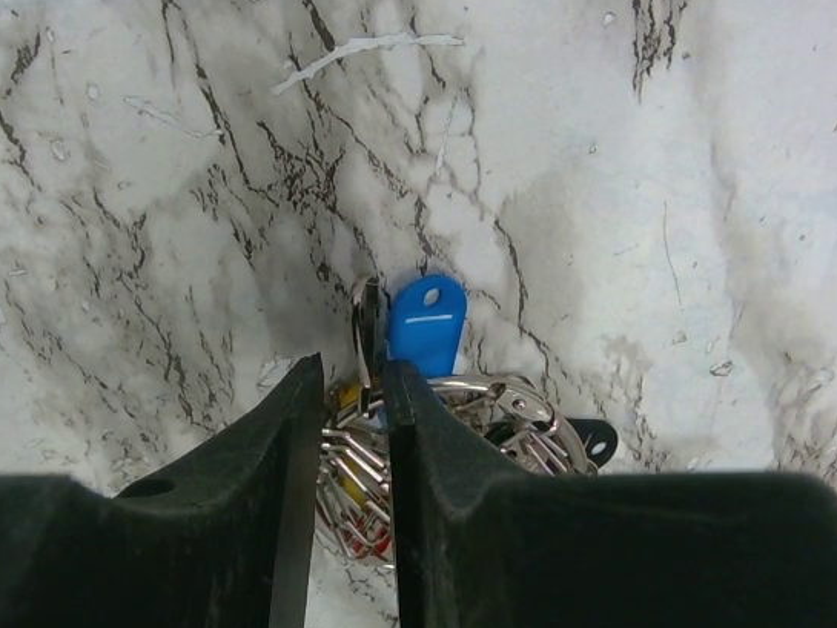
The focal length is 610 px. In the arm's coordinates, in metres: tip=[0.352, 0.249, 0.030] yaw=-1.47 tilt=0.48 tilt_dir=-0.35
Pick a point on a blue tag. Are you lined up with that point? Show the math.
Blue tag: at (424, 321)
Where the gripper would land: (343, 342)
Error right in the picture ~ 0.021 m
Error up in the picture ~ 0.006 m
Picture right, in the arm's axes = (cos(yaw), sin(yaw)) = (cos(-1.47), sin(-1.47)) = (0.101, -0.995)
Picture up, in the arm's axes = (-sin(yaw), cos(yaw)) = (0.995, 0.101)
Move = error right * picture right + error up * picture up = 0.021 * (0.101, -0.995) + 0.006 * (0.995, 0.101) = (0.008, -0.020) m
New position = tip + move = (0.352, 0.249) + (0.008, -0.020) = (0.360, 0.229) m
Distance to move = sqrt(0.008**2 + (-0.020)**2) = 0.022 m
Lined up (within 0.02 m)? 0.022 >= 0.02, so no
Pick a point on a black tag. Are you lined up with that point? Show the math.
Black tag: at (593, 442)
Where the gripper would land: (343, 342)
Error right in the picture ~ 0.080 m
Error up in the picture ~ -0.046 m
Picture right, in the arm's axes = (cos(yaw), sin(yaw)) = (cos(-1.47), sin(-1.47)) = (0.101, -0.995)
Picture up, in the arm's axes = (-sin(yaw), cos(yaw)) = (0.995, 0.101)
Move = error right * picture right + error up * picture up = 0.080 * (0.101, -0.995) + (-0.046) * (0.995, 0.101) = (-0.038, -0.084) m
New position = tip + move = (0.352, 0.249) + (-0.038, -0.084) = (0.314, 0.165) m
Distance to move = sqrt((-0.038)**2 + (-0.084)**2) = 0.092 m
Lined up (within 0.02 m)? 0.092 >= 0.02, so no
